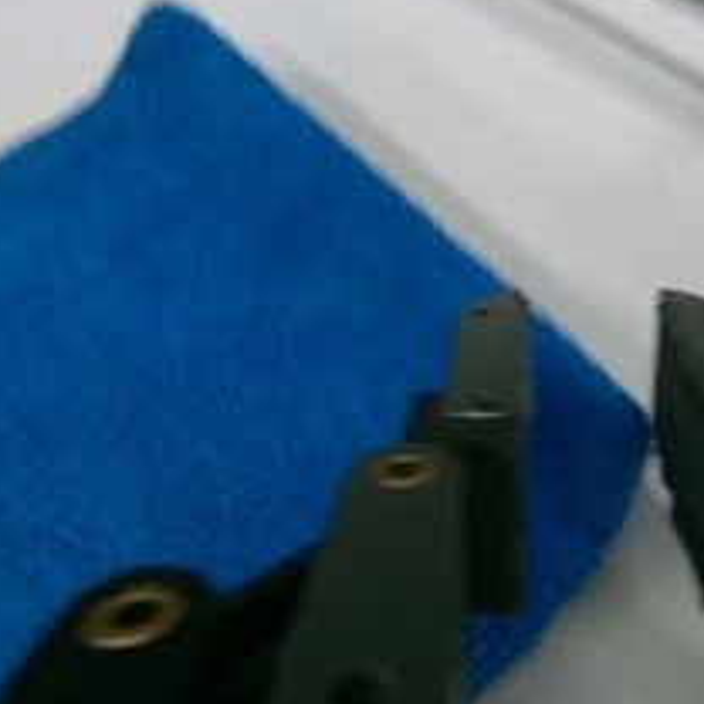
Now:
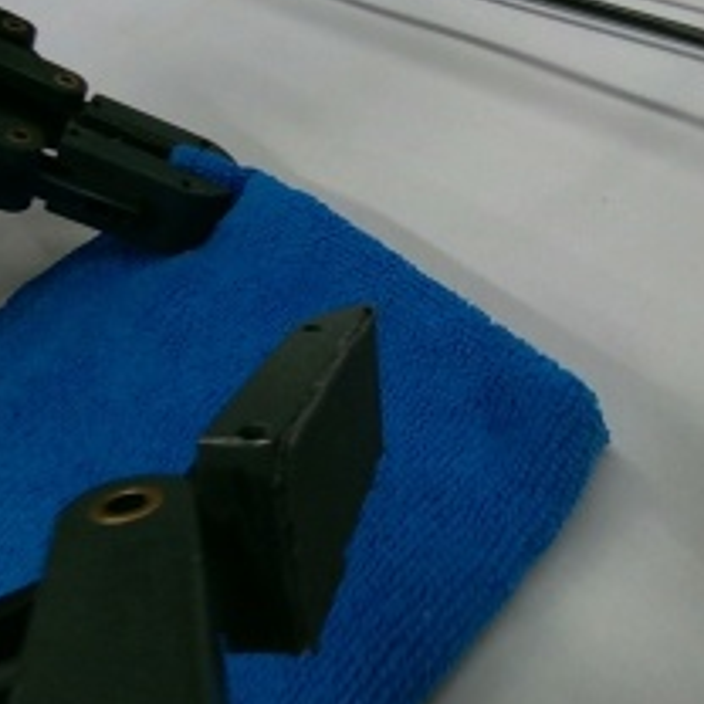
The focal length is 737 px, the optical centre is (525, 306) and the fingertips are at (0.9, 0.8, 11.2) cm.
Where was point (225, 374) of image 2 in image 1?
[212, 330]
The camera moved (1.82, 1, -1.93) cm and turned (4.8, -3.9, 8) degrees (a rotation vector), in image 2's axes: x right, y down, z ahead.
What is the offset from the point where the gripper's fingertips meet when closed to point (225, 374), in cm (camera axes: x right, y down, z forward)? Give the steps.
Same point in image 1: (212, 330)
Lens distortion: small
Corrected for the turn = (212, 330) rotated by (-4.8, 3.9, -8) degrees = (278, 430)
Shift in y = 430 - 374 = 56 px
Pixels from centre = 430 - 306 = 124 px
Depth = (focal length × move down - pixels from centre × move ahead) / shift = (737 × 1 - 124 × (-1.93)) / 56 = (737 - (-239.32)) / 56 = 976.32 / 56 = 17.4 cm
Right of the camera = (x - centre x) × depth / focal length = (225 - 525) × 17.4 / 737 = -7.1 cm
Down from the camera = (y - centre y) × depth / focal length = (374 - 306) × 17.4 / 737 = 1.6 cm
From the fingertips = (right, down, depth) - fingertips = (-7.1, 1.6, 17.4) - (0.9, 0.8, 11.2) = (-8.0, 0.8, 6.2) cm
Would closing now pinch that exact spot? no
